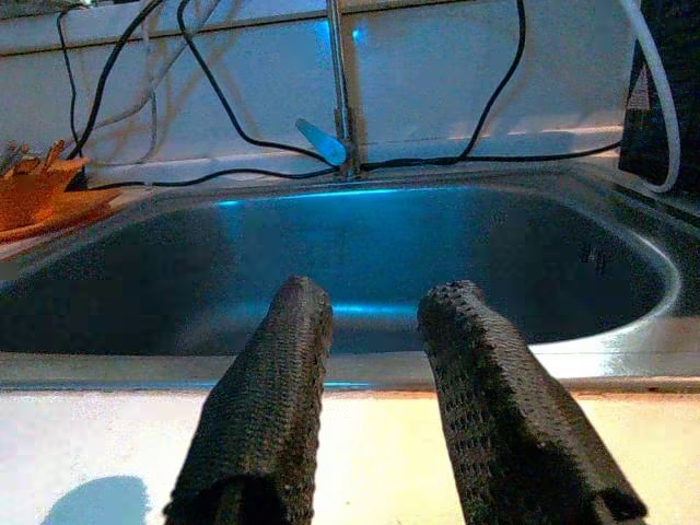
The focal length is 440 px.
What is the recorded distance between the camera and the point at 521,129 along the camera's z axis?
55.2cm

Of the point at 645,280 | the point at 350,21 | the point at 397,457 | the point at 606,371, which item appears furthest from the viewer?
the point at 350,21

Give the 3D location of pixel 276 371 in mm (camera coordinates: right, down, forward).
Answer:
(-11, 17, 68)

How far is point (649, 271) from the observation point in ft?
0.835

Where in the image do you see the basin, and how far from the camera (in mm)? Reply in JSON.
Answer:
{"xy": [436, 242], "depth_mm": 510}

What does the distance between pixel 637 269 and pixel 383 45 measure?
1.321ft

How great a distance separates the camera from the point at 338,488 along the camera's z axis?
122 mm

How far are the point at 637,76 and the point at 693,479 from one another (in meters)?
0.417

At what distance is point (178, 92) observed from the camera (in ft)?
1.924

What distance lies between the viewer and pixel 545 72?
523mm

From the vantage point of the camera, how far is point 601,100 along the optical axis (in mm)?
528

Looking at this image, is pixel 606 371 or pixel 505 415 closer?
pixel 505 415

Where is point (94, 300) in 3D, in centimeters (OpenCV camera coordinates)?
(-24.1, 3.9, 41.6)

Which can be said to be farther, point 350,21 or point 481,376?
point 350,21

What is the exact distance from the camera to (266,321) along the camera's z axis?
0.086m

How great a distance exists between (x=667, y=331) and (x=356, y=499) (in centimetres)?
14.6

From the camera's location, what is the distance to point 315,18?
528mm

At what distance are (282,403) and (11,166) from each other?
1.505 ft
